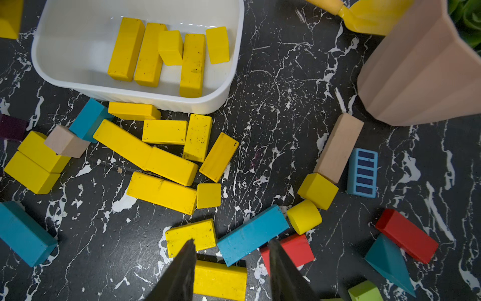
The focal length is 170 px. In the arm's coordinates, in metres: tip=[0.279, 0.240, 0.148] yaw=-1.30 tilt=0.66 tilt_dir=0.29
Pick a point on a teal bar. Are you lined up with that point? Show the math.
Teal bar: at (252, 234)
Where the gripper would land, going straight down: (236, 214)
Gap right in the image ~ 0.020 m
Gap up in the image ~ -0.020 m
Image right, in the arm's axes = (cos(yaw), sin(yaw)) = (cos(-1.30), sin(-1.30)) = (0.267, -0.964)
Image up, in the arm's axes = (-sin(yaw), cos(yaw)) = (0.964, 0.267)
Move = gap right * image right + gap up * image up = 0.020 * (0.267, -0.964) + (-0.020) * (0.964, 0.267) = (-0.014, -0.025) m
New position = tip + move = (0.279, 0.240) + (-0.014, -0.025) = (0.265, 0.215) m
Distance to move = sqrt((-0.014)**2 + (-0.025)**2) = 0.029 m
Lined up (within 0.02 m)? 0.029 >= 0.02, so no
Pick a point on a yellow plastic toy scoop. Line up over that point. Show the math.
Yellow plastic toy scoop: at (364, 15)
Where the gripper would land, going straight down: (236, 214)
Gap right in the image ~ 0.199 m
Gap up in the image ~ 0.279 m
Image right, in the arm's axes = (cos(yaw), sin(yaw)) = (cos(-1.30), sin(-1.30)) = (0.267, -0.964)
Image up, in the arm's axes = (-sin(yaw), cos(yaw)) = (0.964, 0.267)
Move = gap right * image right + gap up * image up = 0.199 * (0.267, -0.964) + 0.279 * (0.964, 0.267) = (0.322, -0.117) m
New position = tip + move = (0.279, 0.240) + (0.322, -0.117) = (0.601, 0.123) m
Distance to move = sqrt(0.322**2 + (-0.117)**2) = 0.343 m
Lined up before the move (within 0.02 m)? 0.343 >= 0.02, so no
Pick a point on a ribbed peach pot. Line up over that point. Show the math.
Ribbed peach pot: at (416, 78)
Where the gripper would land, going straight down: (236, 214)
Gap right in the image ~ 0.177 m
Gap up in the image ~ 0.132 m
Image right, in the arm's axes = (cos(yaw), sin(yaw)) = (cos(-1.30), sin(-1.30)) = (0.267, -0.964)
Image up, in the arm's axes = (-sin(yaw), cos(yaw)) = (0.964, 0.267)
Move = gap right * image right + gap up * image up = 0.177 * (0.267, -0.964) + 0.132 * (0.964, 0.267) = (0.175, -0.135) m
New position = tip + move = (0.279, 0.240) + (0.175, -0.135) = (0.454, 0.105) m
Distance to move = sqrt(0.175**2 + (-0.135)**2) = 0.221 m
Lined up before the move (within 0.02 m)? 0.221 >= 0.02, so no
